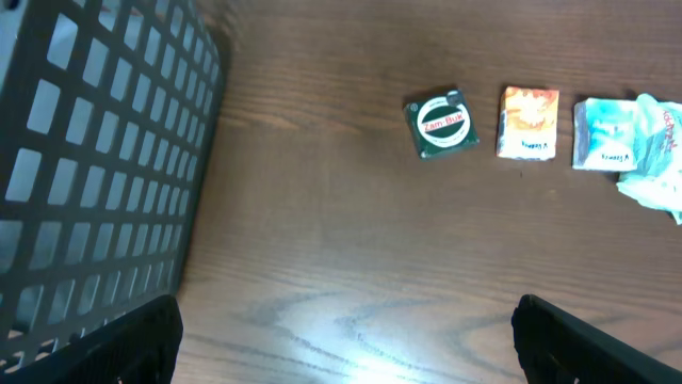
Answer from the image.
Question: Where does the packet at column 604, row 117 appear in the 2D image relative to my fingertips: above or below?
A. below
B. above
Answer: B.

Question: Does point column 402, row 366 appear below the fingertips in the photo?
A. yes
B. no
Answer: A.

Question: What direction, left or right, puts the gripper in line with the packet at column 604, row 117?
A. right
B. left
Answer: A.

